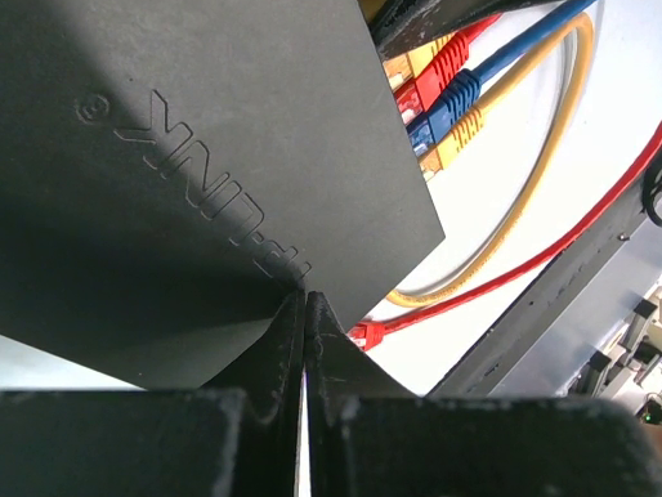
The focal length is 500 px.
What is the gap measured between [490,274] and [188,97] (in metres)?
0.27

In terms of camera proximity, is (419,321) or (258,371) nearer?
(258,371)

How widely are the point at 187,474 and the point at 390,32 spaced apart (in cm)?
11.0

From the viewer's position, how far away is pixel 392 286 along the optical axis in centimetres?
18.6

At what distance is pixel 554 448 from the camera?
33mm

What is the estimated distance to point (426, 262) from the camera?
0.856 ft

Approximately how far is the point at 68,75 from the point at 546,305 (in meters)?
0.44

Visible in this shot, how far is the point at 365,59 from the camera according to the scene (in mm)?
117

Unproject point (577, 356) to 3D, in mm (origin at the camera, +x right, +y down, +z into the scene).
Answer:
(349, 152, 726)

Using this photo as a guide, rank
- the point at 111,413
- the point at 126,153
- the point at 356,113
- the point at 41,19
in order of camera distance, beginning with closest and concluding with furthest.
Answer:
the point at 111,413 → the point at 41,19 → the point at 126,153 → the point at 356,113

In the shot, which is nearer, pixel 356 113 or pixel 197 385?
pixel 356 113

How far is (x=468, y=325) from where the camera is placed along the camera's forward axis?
1.161ft

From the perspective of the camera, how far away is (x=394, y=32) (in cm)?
11.8

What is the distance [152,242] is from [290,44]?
0.05 meters

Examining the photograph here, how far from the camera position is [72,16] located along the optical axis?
2.88 inches

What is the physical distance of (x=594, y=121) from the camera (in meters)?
0.31

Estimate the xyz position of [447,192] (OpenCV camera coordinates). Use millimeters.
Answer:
(54, -26, 235)

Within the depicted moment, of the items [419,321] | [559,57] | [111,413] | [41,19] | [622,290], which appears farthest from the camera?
[622,290]

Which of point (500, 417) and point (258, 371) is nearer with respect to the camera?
point (500, 417)

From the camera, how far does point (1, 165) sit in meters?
0.08

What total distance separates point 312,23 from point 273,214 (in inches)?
1.80

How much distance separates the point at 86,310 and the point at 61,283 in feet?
0.03

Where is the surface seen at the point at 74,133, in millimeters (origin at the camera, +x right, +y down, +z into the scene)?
(-44, -20, 84)
